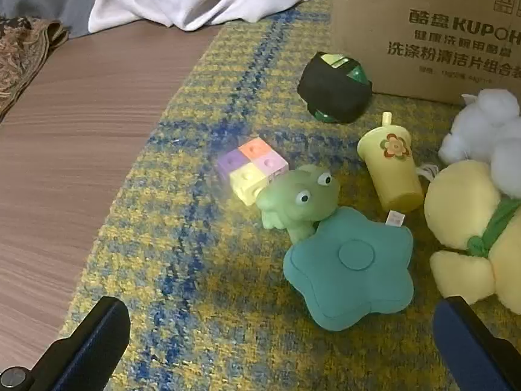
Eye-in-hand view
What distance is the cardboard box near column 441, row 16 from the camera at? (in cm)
26.7
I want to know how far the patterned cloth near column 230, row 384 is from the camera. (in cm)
19.2
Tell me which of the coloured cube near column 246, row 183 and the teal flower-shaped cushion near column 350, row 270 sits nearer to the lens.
teal flower-shaped cushion
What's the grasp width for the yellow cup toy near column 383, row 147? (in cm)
3.4
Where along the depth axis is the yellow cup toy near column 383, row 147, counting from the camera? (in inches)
10.1
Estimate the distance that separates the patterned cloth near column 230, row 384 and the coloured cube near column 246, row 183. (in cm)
13.8
